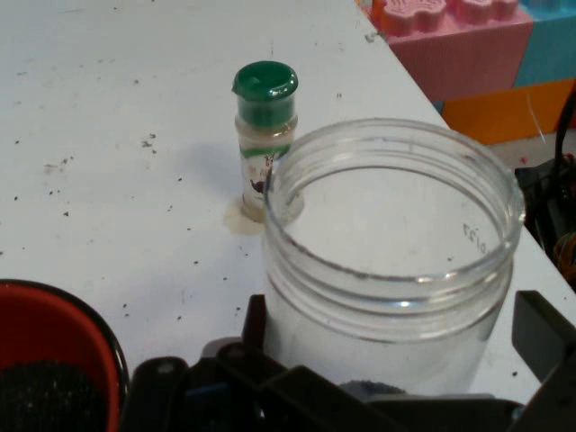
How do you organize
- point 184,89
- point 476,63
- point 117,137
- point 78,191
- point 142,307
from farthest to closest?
point 476,63 > point 184,89 > point 117,137 > point 78,191 > point 142,307

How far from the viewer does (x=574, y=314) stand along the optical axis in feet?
1.019

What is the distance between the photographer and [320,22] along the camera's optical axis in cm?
55.4

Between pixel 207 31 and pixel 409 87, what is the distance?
8.46 inches

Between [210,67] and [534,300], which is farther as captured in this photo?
[210,67]

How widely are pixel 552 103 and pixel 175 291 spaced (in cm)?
111.1

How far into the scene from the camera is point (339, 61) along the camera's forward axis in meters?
0.503

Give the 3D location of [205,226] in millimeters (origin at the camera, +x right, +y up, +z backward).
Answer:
(-56, -7, -370)

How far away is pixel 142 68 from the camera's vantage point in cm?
50.6

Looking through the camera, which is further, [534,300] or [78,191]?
[78,191]

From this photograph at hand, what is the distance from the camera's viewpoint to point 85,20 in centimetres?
57.3

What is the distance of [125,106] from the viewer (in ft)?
1.532

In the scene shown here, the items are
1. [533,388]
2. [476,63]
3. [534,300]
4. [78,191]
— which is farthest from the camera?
[476,63]

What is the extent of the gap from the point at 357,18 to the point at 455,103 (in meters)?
0.630

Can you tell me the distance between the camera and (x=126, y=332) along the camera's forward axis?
317mm

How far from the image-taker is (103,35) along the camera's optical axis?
55.0 cm

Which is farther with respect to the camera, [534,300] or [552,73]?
[552,73]

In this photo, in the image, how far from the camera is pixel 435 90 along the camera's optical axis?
1.077 m

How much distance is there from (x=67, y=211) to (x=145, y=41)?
0.754 ft

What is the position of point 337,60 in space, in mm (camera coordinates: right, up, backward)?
(46, 144, -504)

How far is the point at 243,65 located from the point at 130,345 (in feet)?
0.960

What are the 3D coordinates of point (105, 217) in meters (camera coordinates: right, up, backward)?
(-0.126, -0.001, -0.379)

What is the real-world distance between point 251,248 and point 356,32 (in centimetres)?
28.6
